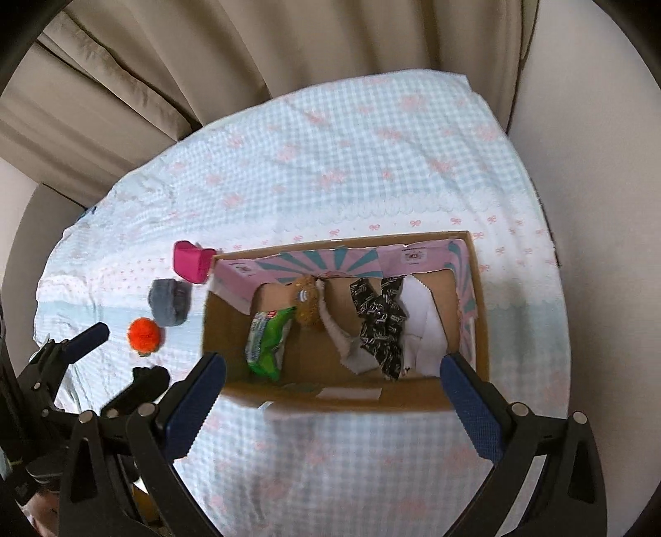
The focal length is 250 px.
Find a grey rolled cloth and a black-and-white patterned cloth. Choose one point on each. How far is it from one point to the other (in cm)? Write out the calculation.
Grey rolled cloth: pixel (170, 302), depth: about 36.5 cm
Black-and-white patterned cloth: pixel (380, 322), depth: about 27.6 cm
Gap across the image: about 32.5 cm
Depth gap = 36.5 - 27.6 = 8.9 cm
Distance = sqrt(gap across the image^2 + depth gap^2) = sqrt(32.5^2 + 8.9^2) = 33.7 cm
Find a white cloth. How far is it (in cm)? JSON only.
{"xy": [426, 326], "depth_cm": 27.1}
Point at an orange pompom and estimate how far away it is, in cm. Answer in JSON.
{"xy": [143, 335], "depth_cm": 36.4}
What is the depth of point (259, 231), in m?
0.392
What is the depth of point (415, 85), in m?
0.366
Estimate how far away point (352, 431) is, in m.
0.263
